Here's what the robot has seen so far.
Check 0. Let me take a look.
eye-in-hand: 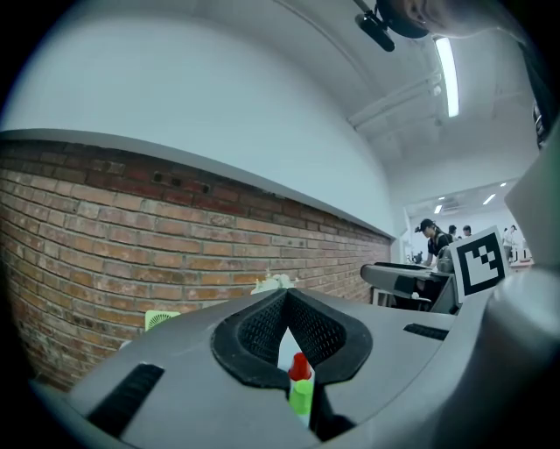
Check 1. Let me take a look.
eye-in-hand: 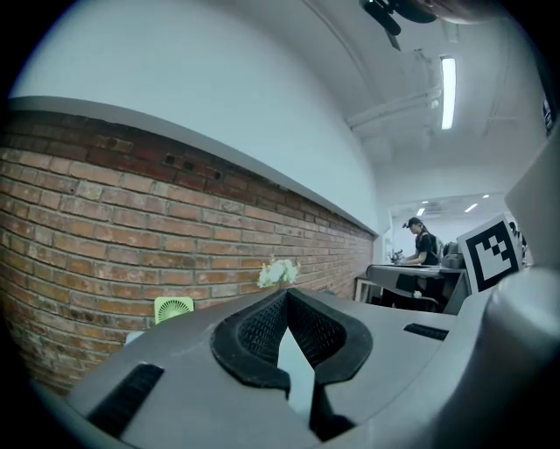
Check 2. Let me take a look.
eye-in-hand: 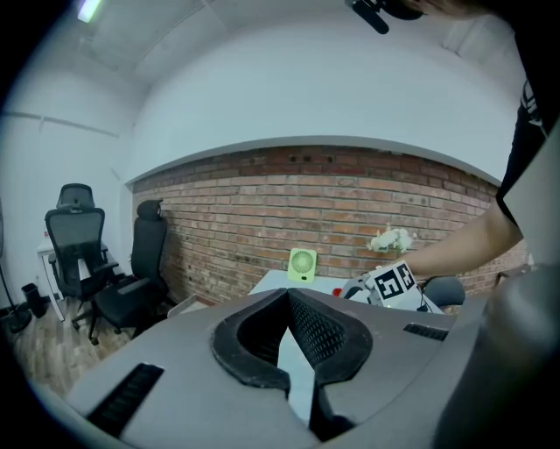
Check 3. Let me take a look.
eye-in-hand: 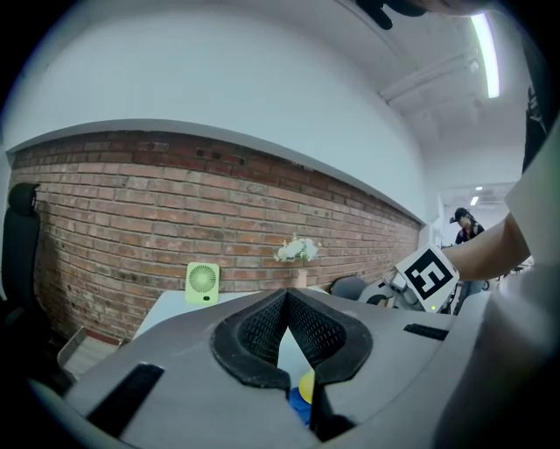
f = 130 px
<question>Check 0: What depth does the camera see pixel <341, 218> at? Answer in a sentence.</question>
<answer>In camera coordinates, pixel <341, 218> has a depth of 1073mm.</answer>
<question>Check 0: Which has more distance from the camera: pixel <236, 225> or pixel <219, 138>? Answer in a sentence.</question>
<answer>Ranking pixel <219, 138> and pixel <236, 225> by depth, the farther comes out as pixel <236, 225>.</answer>
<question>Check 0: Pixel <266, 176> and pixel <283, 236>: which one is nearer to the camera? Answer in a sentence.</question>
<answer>Between pixel <283, 236> and pixel <266, 176>, the nearer to the camera turns out to be pixel <266, 176>.</answer>
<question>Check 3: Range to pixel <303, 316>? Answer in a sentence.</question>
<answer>The depth of pixel <303, 316> is 82mm.</answer>
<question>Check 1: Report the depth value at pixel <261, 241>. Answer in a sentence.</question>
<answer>Looking through the camera, pixel <261, 241> is about 625mm away.</answer>
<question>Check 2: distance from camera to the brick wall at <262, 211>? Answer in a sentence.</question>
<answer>The camera sees the brick wall at <262, 211> at a depth of 733mm.</answer>
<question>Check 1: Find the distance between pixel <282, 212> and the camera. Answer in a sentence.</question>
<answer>The distance between the camera and pixel <282, 212> comes out to 733mm.</answer>
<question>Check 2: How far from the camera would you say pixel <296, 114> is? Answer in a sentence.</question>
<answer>Measured from the camera, pixel <296, 114> is 508mm away.</answer>
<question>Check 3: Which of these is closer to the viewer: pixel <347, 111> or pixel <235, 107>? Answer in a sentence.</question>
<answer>Between pixel <347, 111> and pixel <235, 107>, the one more in the foreground is pixel <235, 107>.</answer>
